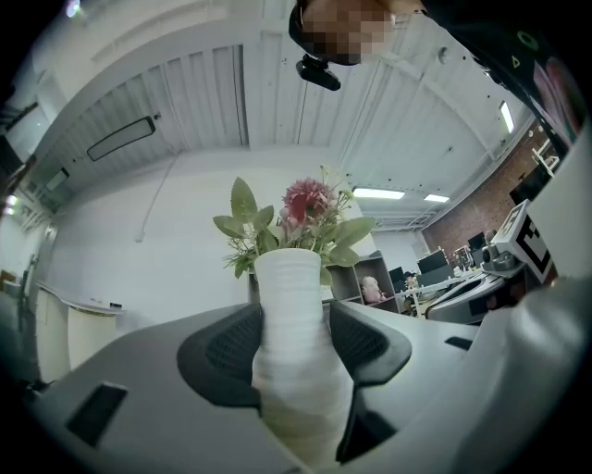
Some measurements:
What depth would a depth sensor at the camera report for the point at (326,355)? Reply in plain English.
The camera is 83 mm from the point at (326,355).
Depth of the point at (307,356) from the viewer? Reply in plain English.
Somewhere near 79 mm.
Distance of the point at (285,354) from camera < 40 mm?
No.
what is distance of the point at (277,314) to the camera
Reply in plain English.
The camera is 93 mm from the point at (277,314).
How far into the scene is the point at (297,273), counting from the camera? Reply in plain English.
It's about 98 mm away.
